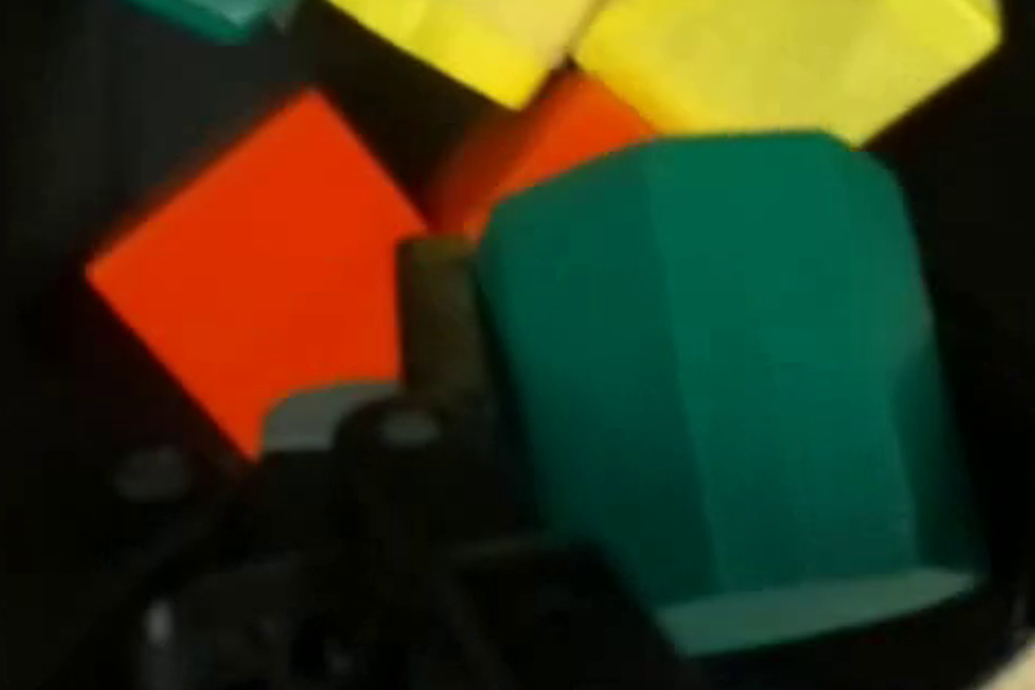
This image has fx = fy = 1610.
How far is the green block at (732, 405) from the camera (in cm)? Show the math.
Actual span ≈ 4.6 cm
Edges: (668, 139), (791, 643)
Apparent span = √((791 − 668)² + (643 − 139)²) = 519 px
Depth = focal length × actual span ÷ apparent span = 1610 × 4.6 ÷ 519 = 14.3 cm
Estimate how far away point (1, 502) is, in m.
0.201
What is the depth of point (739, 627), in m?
0.143
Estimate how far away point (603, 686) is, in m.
0.089
